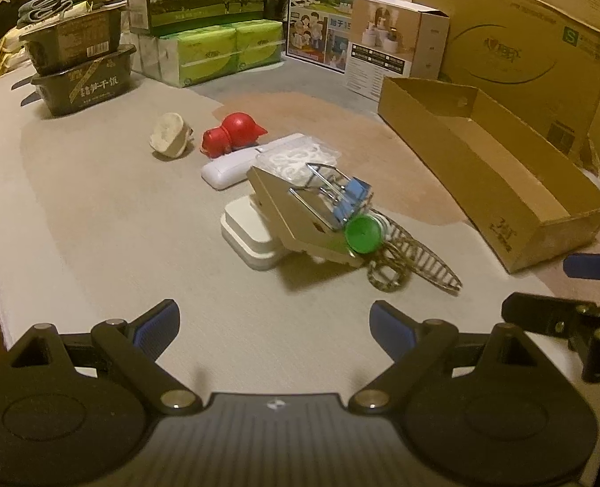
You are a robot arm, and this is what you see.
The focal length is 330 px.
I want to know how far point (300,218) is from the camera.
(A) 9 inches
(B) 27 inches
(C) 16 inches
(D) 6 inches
A
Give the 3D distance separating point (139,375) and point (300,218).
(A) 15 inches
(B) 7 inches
B
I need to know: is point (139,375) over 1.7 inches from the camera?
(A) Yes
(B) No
A
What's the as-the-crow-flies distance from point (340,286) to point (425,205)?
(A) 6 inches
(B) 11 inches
A
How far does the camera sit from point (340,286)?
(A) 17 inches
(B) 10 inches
B
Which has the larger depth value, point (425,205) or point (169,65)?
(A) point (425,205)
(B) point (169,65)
B
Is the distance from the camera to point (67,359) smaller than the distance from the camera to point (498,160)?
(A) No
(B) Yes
B
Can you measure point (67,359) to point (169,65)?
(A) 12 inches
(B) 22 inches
B
